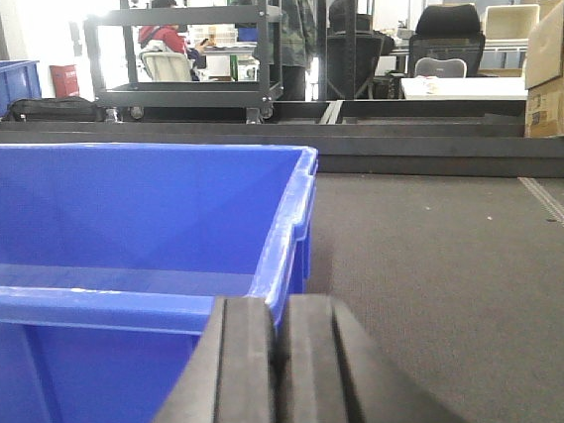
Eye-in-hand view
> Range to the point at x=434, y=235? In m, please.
About 0.738 m.
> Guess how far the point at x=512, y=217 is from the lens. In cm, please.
About 79.5 cm from the camera.
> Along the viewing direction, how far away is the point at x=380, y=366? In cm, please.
The camera is 8.7 cm from the point at x=380, y=366.
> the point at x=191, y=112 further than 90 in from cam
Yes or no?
no
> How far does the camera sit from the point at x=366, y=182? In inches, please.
Roughly 37.3 in.
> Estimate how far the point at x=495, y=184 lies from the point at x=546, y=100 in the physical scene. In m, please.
They're about 0.270 m apart.
